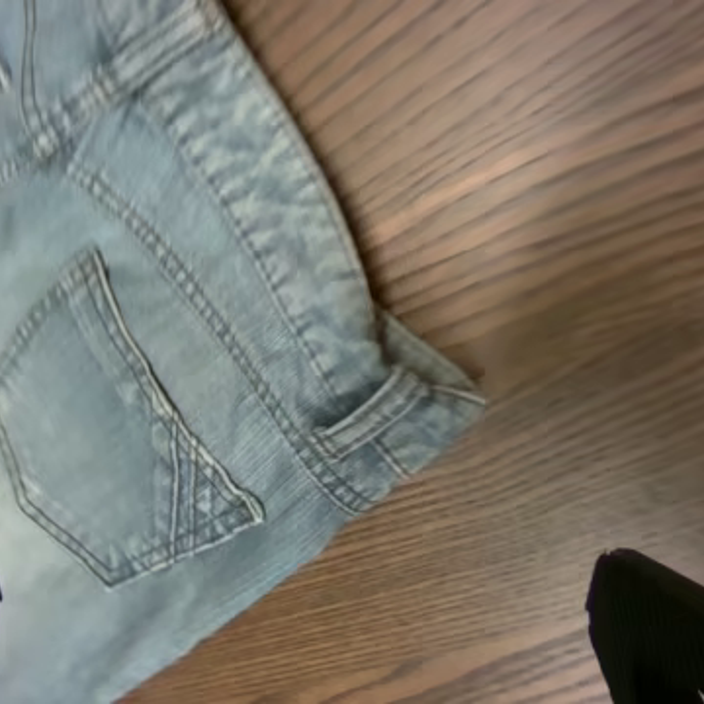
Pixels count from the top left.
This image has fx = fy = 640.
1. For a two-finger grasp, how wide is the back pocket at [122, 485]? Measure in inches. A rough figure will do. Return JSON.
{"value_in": 5}
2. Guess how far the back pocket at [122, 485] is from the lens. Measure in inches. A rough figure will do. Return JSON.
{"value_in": 12}
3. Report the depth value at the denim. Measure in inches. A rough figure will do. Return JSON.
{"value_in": 12}
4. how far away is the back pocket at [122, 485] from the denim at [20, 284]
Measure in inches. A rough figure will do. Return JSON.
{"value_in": 4}
